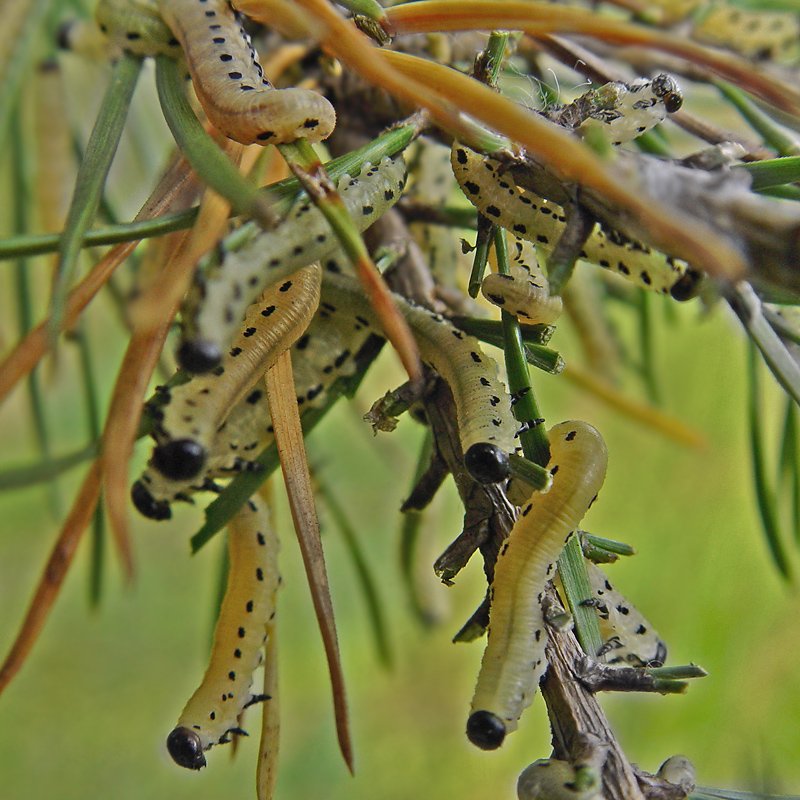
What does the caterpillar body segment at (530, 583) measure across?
3 millimetres.
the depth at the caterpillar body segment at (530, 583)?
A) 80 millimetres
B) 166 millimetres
A
